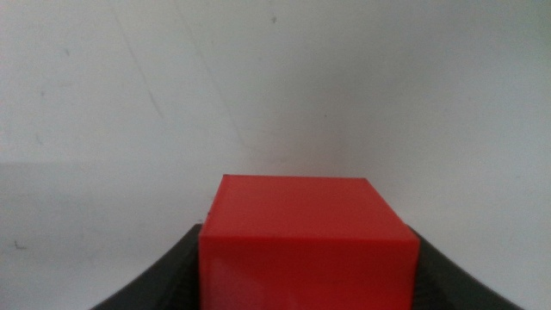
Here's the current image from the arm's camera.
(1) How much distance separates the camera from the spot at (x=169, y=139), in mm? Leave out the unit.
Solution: 158
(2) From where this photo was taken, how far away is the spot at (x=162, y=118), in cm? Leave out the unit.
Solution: 16
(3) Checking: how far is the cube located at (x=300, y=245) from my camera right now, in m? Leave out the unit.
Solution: 0.09
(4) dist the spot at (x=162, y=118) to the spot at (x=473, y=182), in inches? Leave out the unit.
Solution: 5
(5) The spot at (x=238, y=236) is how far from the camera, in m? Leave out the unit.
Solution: 0.09
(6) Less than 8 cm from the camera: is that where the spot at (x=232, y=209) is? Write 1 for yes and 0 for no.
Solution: 0
